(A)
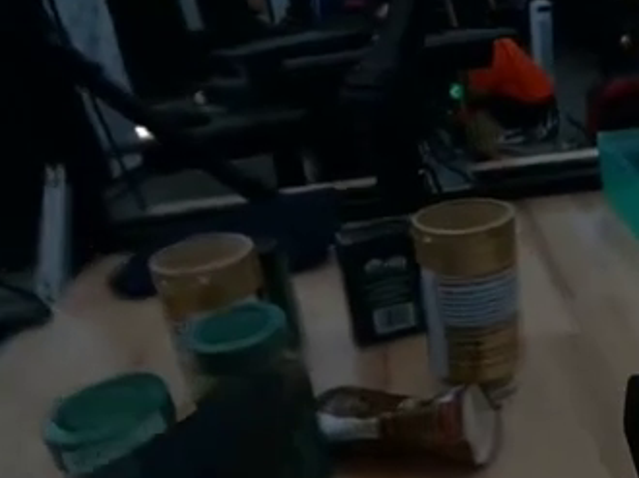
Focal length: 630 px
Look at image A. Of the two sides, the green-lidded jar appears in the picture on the left.
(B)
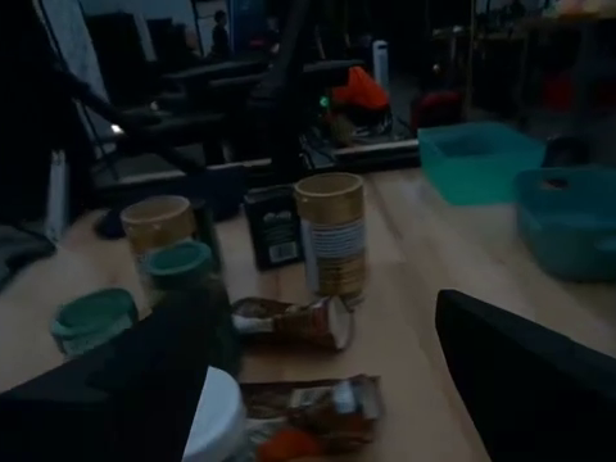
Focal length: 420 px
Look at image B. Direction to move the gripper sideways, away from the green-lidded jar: right.
